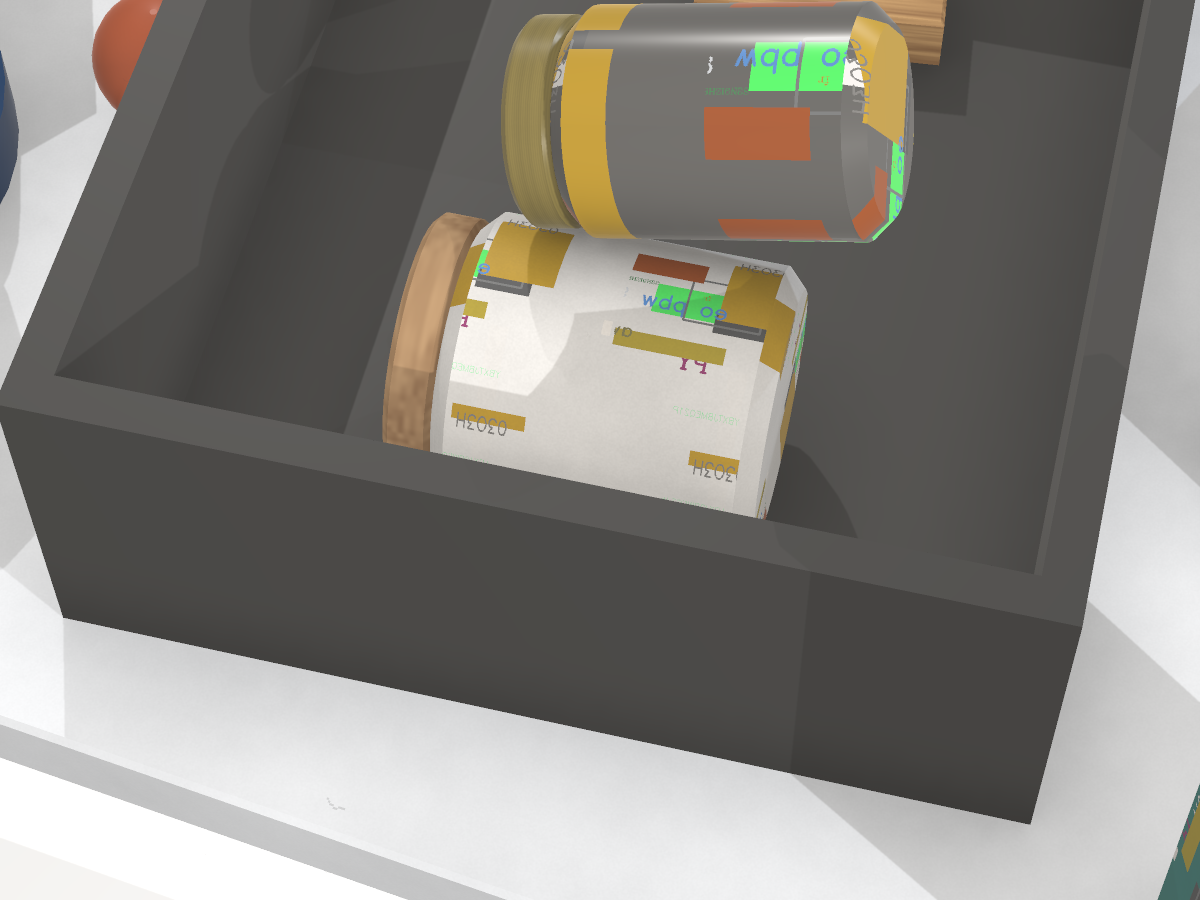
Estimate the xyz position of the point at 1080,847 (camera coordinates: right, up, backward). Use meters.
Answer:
(0.141, -0.116, -0.887)

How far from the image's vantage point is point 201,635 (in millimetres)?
918

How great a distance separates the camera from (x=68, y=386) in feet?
2.73

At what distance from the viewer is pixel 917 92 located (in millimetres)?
1034

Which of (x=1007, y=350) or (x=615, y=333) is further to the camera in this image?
(x=1007, y=350)

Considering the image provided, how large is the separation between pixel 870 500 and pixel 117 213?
252mm

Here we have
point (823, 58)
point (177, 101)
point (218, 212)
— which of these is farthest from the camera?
point (218, 212)

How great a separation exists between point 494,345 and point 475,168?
15.4 cm

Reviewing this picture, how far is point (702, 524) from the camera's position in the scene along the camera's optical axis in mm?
807

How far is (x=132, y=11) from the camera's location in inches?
39.37

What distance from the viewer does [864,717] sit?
860 millimetres

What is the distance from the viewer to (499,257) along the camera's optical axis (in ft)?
2.92

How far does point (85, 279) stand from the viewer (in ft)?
2.79

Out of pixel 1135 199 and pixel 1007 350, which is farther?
pixel 1007 350

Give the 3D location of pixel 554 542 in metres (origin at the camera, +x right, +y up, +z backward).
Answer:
(-0.012, -0.025, -0.819)

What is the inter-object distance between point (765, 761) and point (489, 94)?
0.881 ft

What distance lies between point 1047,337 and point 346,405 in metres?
0.23
